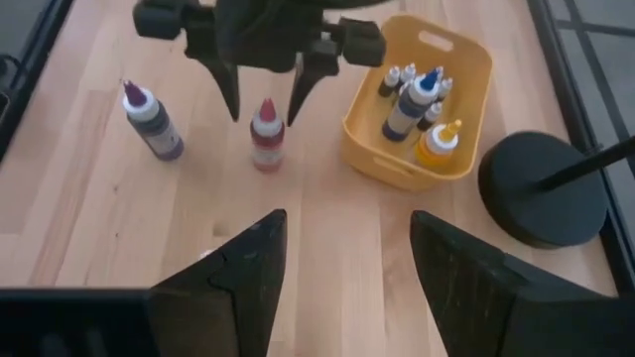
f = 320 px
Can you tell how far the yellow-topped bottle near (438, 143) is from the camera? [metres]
0.313 m
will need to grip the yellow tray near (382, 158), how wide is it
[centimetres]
15.9 cm
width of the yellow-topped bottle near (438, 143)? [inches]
1.3 in
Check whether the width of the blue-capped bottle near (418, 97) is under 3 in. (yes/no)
yes
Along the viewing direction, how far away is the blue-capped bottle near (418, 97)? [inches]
13.3 in
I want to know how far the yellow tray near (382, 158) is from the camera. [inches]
13.0 in
